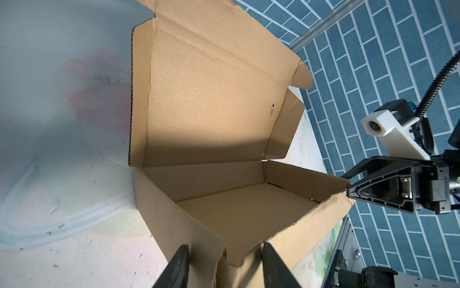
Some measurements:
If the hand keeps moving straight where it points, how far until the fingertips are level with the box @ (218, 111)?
Estimated 15.4 centimetres.

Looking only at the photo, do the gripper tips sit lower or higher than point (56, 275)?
The gripper tips are higher in the photo.

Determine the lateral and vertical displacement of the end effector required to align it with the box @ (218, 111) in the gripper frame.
Move 0.9 centimetres to the left and 3.8 centimetres up.

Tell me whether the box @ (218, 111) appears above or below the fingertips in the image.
The box @ (218, 111) appears above the fingertips in the image.

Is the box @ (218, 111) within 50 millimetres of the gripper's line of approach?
yep

